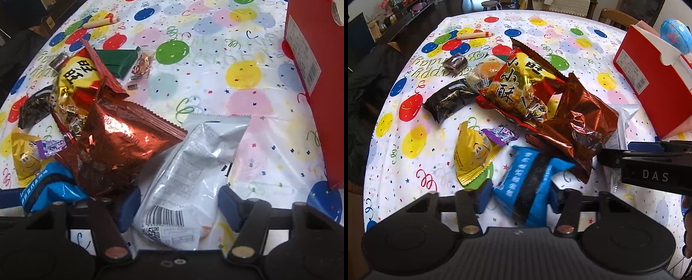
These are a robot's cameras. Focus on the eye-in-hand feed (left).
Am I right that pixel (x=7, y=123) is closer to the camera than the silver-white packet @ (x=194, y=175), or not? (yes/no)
No
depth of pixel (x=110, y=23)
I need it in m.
It's roughly 0.344 metres from the lens.
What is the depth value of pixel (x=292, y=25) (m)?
Depth: 0.196 metres.
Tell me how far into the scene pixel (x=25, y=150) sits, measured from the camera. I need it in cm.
Somewhere near 19.3 centimetres.
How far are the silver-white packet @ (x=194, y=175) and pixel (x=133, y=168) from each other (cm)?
I'd say 4.2 centimetres.
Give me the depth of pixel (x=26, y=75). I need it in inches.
About 13.0 inches.
